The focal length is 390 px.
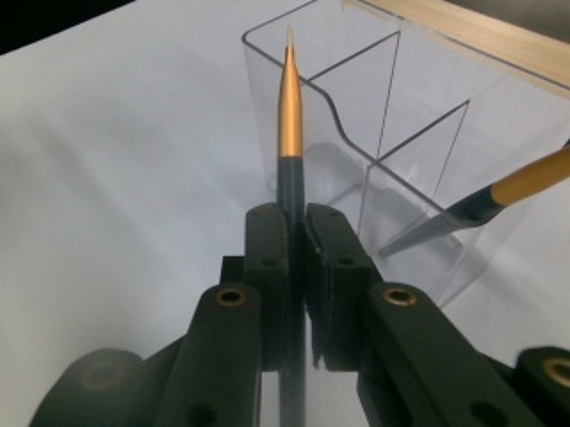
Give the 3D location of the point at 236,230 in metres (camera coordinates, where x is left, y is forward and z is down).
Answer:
(0.030, 0.230, 0.010)

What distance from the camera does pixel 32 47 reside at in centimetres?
38.4

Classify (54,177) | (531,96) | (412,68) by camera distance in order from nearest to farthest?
1. (531,96)
2. (412,68)
3. (54,177)

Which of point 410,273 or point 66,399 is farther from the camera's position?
point 410,273

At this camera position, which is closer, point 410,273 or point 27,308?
point 410,273

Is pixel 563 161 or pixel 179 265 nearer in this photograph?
pixel 563 161

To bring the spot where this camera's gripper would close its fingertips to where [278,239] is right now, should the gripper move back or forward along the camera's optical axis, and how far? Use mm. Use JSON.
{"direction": "back", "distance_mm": 30}

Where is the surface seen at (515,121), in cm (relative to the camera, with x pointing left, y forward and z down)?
(-8.8, 15.4, -3.5)

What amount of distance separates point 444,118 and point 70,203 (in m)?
0.230

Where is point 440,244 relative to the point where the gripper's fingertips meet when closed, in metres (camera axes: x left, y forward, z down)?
(-0.052, 0.024, 0.002)

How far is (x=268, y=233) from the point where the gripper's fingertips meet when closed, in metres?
0.028

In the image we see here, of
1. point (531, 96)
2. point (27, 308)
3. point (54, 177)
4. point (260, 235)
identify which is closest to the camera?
point (260, 235)

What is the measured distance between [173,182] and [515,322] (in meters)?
0.209

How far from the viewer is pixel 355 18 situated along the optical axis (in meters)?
0.191

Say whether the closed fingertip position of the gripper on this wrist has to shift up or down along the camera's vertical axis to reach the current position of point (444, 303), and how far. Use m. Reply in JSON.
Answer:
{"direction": "down", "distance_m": 0.035}

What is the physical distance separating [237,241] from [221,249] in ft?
0.035

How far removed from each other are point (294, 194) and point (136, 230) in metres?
0.170

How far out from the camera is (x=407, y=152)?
0.521 feet

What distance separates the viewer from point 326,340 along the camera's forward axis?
79 mm

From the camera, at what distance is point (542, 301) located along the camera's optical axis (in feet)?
0.636

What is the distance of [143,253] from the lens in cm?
22.3

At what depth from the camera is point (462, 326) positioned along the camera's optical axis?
7.43 inches

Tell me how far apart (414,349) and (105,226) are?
224 millimetres

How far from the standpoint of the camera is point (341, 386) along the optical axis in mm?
174

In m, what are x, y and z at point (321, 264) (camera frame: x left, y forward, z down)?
(-0.007, 0.078, 0.010)

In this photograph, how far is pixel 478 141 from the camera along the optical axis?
172mm
